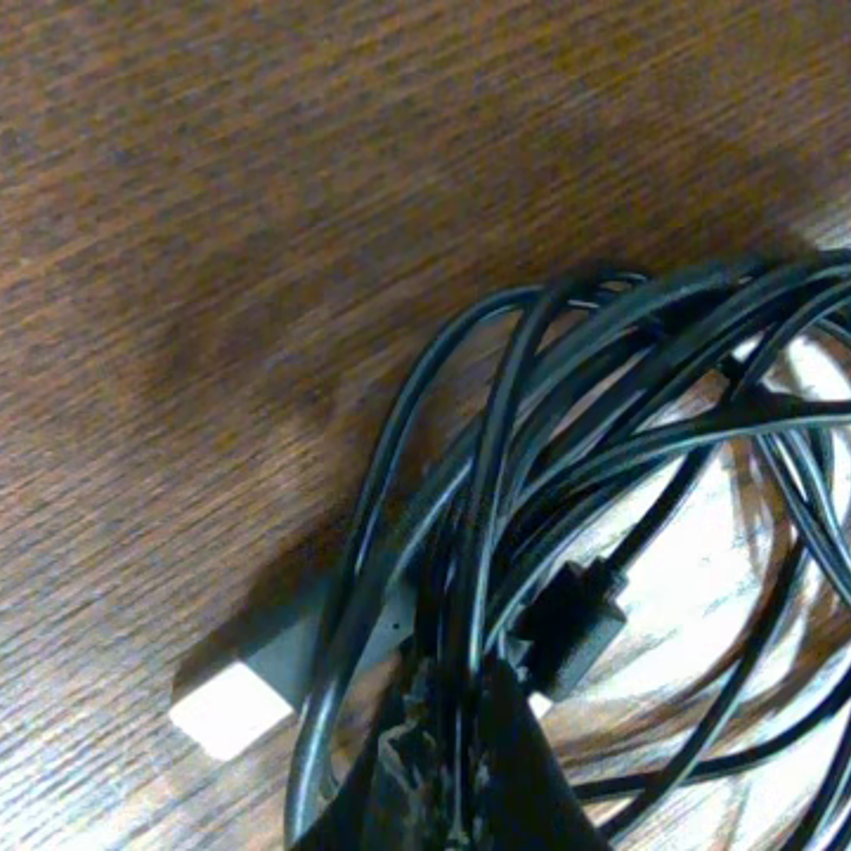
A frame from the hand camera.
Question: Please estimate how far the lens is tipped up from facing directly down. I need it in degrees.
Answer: About 23 degrees.

